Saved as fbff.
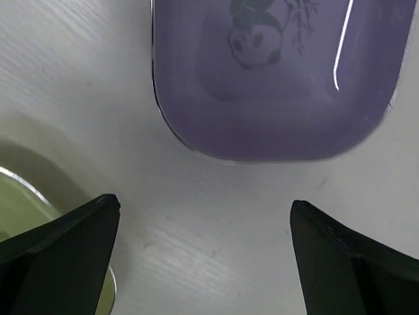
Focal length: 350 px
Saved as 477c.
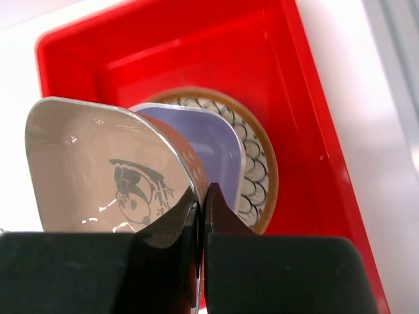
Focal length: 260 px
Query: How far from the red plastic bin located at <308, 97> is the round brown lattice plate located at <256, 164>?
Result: Approximately 8.7 cm.
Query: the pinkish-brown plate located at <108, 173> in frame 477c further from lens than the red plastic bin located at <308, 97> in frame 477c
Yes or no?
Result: no
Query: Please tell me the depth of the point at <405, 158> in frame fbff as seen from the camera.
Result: The point at <405, 158> in frame fbff sits about 26.7 cm away.
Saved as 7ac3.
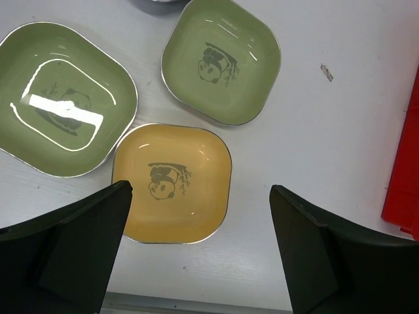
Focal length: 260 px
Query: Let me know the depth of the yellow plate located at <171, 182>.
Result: 34.0 cm or so.
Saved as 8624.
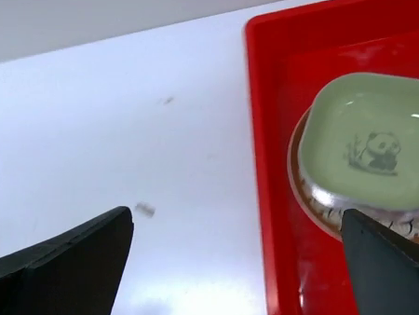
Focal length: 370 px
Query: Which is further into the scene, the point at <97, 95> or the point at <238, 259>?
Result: I'd go with the point at <97, 95>.
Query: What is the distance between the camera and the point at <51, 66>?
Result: I'd say 66.5 cm.
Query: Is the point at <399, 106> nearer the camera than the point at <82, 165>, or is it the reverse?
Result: The nearer one is the point at <399, 106>.
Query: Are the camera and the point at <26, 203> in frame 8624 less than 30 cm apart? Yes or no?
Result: no
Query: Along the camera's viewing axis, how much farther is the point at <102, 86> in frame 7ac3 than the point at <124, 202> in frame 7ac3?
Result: The point at <102, 86> in frame 7ac3 is farther by 16.3 cm.
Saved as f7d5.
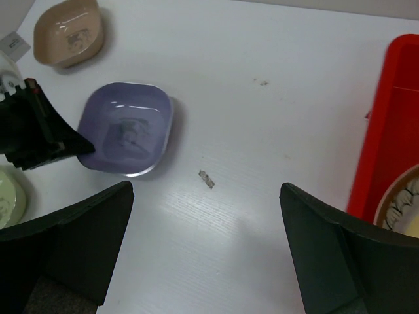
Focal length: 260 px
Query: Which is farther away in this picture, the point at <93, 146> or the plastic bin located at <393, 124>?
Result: The more distant is the point at <93, 146>.
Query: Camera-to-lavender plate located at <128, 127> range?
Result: It's about 41.2 cm away.
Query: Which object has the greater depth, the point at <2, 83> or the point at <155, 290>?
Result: I'd go with the point at <155, 290>.
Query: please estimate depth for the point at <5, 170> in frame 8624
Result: That's 60.9 cm.
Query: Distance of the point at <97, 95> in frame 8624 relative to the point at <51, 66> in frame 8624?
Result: About 12.4 cm apart.
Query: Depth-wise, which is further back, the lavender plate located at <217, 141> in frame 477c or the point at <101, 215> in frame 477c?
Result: That's the lavender plate located at <217, 141> in frame 477c.
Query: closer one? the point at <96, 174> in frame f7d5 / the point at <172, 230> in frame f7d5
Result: I'd say the point at <172, 230> in frame f7d5.
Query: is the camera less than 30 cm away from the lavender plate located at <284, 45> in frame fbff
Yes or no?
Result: yes
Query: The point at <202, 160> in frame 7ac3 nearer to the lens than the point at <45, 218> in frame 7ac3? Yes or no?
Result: no
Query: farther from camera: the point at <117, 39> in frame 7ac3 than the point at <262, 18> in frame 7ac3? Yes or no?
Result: no
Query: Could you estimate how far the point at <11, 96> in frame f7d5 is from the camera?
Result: It's 29.2 cm away.
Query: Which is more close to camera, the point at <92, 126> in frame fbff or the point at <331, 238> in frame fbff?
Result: The closer one is the point at <331, 238> in frame fbff.
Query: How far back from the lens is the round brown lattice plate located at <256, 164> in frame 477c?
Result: About 28.1 cm.
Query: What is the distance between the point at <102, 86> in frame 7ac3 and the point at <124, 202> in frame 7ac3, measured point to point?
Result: About 21.3 cm, straight-line.
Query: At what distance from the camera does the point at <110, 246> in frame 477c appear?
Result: Roughly 3.2 cm from the viewpoint.
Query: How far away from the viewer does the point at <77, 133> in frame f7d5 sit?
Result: About 36.6 cm from the camera.
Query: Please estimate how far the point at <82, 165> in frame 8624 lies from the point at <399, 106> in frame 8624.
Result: 43.9 cm or so.
